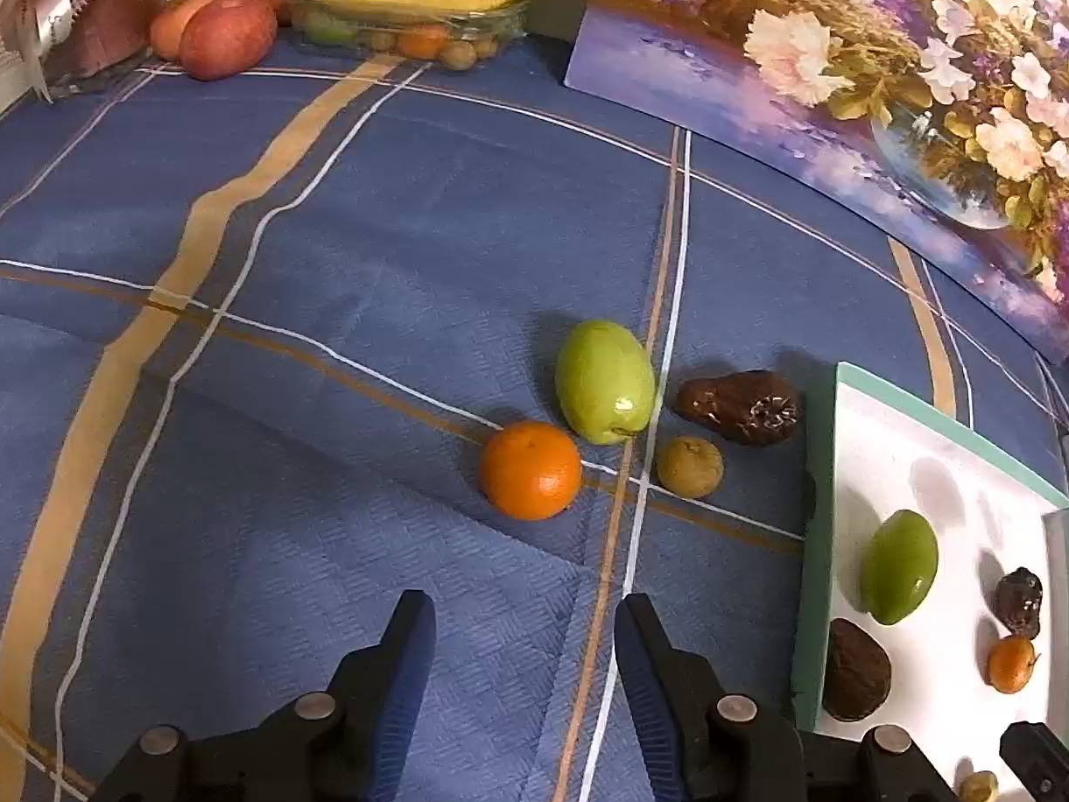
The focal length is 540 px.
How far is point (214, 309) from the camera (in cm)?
20.5
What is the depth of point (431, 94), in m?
0.291
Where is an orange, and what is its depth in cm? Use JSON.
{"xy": [529, 468], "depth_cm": 17.9}
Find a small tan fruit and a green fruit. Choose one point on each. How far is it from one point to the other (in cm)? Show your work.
Small tan fruit: pixel (690, 467), depth: about 19.8 cm
Green fruit: pixel (605, 381), depth: about 19.1 cm
Gap across the image: about 4.6 cm
Depth gap = 19.8 - 19.1 = 0.7 cm
Straight-line distance = sqrt(gap across the image^2 + depth gap^2) = sqrt(4.6^2 + 0.7^2) = 4.7 cm
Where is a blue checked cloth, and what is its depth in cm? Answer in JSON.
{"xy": [334, 241], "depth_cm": 22.9}
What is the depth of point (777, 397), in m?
0.210
